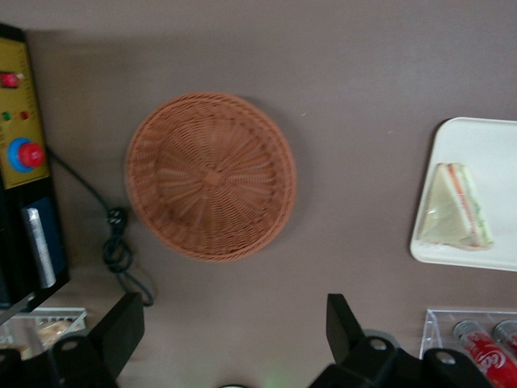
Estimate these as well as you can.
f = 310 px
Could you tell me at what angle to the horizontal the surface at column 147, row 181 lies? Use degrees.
53°.
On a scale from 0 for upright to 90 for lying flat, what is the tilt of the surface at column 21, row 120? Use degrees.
1°.
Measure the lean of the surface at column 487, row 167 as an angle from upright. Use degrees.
90°.
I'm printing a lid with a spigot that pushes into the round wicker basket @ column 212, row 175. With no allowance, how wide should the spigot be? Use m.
0.274 metres.
